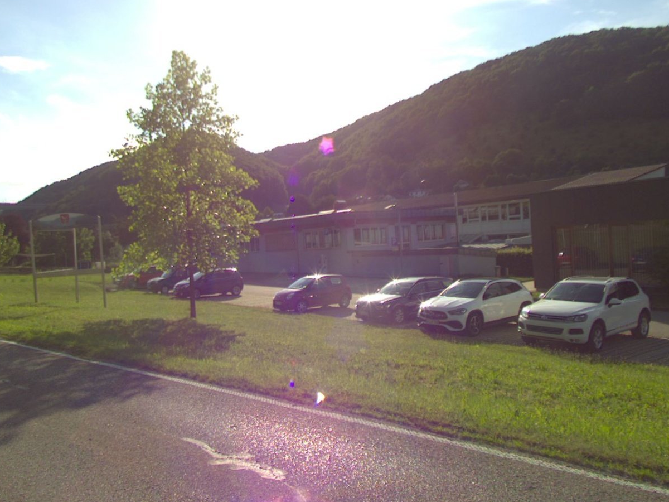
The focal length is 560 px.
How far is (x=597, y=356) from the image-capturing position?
1360 cm

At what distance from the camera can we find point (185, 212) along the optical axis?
1769cm

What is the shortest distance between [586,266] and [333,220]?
66.1 ft

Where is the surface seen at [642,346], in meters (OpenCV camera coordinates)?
(8.07, 2.43, 15.45)

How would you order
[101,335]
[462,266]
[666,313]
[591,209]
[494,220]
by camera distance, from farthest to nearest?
[494,220] > [462,266] > [591,209] > [666,313] > [101,335]

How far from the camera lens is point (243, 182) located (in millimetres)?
16493

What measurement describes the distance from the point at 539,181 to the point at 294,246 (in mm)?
27786

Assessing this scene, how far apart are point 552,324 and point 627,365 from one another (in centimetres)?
234

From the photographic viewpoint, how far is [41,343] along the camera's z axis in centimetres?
901

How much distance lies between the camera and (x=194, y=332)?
12414mm

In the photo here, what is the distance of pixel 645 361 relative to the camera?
43.8ft

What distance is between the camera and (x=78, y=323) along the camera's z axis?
1394 cm

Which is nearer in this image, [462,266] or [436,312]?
[436,312]

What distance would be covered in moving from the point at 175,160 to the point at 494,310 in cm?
1064

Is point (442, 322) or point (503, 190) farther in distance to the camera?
point (503, 190)

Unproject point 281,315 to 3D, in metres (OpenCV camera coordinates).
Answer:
(-2.13, 2.51, 22.12)

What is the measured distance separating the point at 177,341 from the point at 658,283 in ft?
66.1

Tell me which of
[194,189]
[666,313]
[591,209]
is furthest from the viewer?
[591,209]

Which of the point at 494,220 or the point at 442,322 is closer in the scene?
the point at 442,322

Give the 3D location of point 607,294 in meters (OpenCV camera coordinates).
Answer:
(7.11, 1.11, 15.27)

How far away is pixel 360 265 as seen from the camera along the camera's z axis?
1709 inches

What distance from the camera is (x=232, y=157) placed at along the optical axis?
16117 millimetres

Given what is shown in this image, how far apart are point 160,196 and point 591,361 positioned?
1224cm
